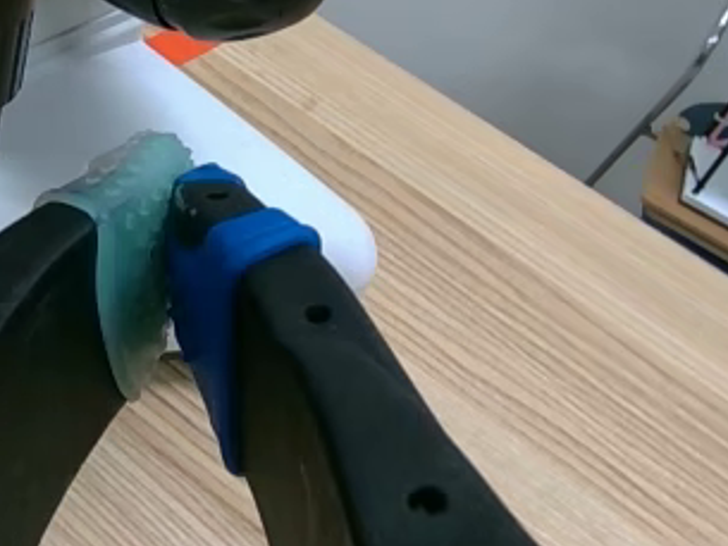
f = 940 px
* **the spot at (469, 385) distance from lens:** 314 millimeters
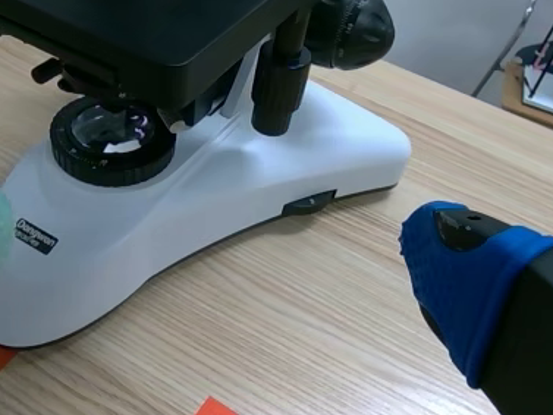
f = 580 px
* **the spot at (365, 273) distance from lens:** 374 millimeters
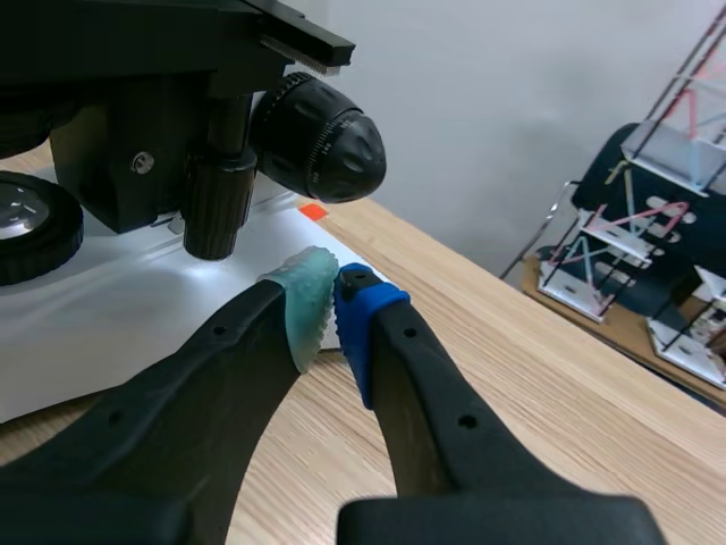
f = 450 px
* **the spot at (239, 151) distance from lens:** 170 millimeters
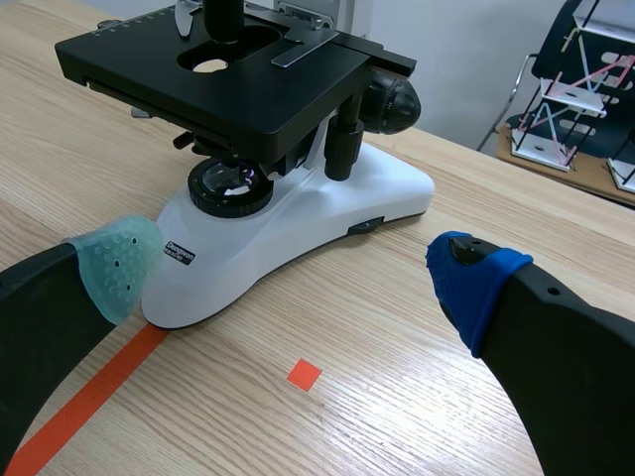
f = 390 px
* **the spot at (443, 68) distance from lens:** 1275 millimeters
